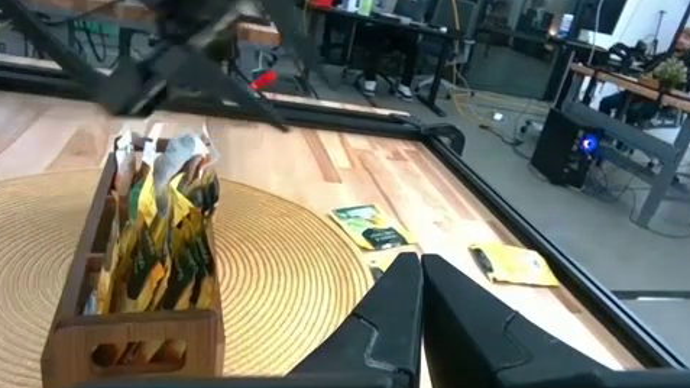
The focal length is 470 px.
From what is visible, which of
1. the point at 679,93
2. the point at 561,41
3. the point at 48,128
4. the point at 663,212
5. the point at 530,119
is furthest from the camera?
the point at 530,119

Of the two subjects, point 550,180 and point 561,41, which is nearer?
point 550,180

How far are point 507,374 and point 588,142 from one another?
144.11 inches

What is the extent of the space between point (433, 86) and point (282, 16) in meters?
4.55

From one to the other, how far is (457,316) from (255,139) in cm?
61.4

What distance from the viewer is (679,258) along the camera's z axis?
2631 millimetres

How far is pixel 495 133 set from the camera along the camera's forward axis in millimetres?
4321

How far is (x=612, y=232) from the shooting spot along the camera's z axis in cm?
280.1

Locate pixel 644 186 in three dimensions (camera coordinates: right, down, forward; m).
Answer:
(2.253, -0.060, 3.339)

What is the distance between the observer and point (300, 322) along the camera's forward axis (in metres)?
0.34

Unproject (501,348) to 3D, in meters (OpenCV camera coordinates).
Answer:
(0.021, 0.021, 0.062)

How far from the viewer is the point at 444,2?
14.183 ft

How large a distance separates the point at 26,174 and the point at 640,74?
377.0 centimetres

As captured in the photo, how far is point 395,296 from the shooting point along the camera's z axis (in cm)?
8.0

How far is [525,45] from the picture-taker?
15.408 ft

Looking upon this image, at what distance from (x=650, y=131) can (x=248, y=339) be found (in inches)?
142.72

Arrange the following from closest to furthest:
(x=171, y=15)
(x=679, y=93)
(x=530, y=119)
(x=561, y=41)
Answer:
1. (x=171, y=15)
2. (x=679, y=93)
3. (x=561, y=41)
4. (x=530, y=119)

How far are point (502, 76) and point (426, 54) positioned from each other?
898 millimetres

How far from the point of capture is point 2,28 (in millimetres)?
572

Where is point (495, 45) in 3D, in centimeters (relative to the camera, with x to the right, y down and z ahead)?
(154.7, -151.8, 470.3)

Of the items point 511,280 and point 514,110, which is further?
point 514,110

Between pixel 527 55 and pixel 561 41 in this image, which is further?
pixel 527 55

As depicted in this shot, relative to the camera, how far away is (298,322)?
33.7cm
